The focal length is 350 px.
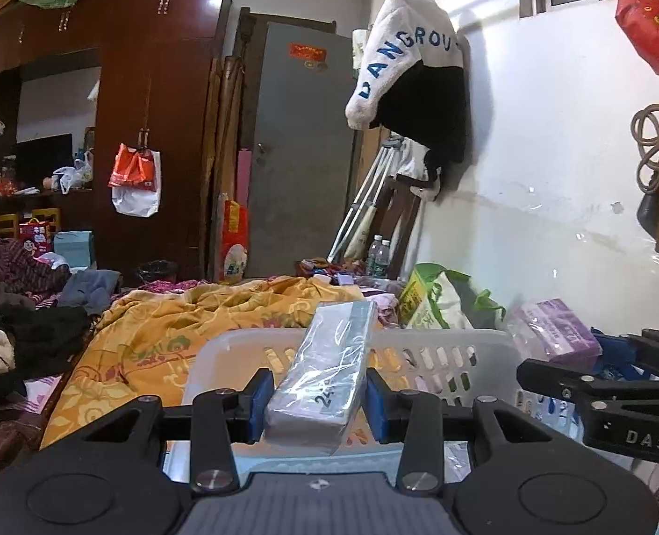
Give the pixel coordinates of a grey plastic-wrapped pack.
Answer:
(323, 377)

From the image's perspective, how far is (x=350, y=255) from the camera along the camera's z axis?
72.46 inches

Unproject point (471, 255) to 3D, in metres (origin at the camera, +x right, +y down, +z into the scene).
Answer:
(0.511, -0.050, 1.187)

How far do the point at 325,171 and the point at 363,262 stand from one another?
1.089 meters

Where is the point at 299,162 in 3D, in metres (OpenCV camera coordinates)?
(-0.218, -0.785, 2.513)

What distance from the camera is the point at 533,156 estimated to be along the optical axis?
0.875 metres

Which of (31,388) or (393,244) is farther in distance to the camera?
(393,244)

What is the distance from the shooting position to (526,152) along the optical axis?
2.963 feet

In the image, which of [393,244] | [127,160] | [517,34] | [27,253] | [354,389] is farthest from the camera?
[127,160]

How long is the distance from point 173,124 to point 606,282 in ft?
7.504

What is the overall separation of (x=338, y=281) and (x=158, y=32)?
6.454 feet

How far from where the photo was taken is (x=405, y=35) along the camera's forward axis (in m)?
0.983

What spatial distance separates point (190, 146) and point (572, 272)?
210.9cm

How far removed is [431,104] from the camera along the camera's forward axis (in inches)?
44.59

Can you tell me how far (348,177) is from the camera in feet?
8.665

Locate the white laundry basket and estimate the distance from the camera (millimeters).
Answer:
(433,344), 285 millimeters

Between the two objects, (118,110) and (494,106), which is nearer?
(494,106)

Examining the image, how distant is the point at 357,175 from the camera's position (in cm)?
263.6

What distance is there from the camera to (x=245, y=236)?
8.122 ft
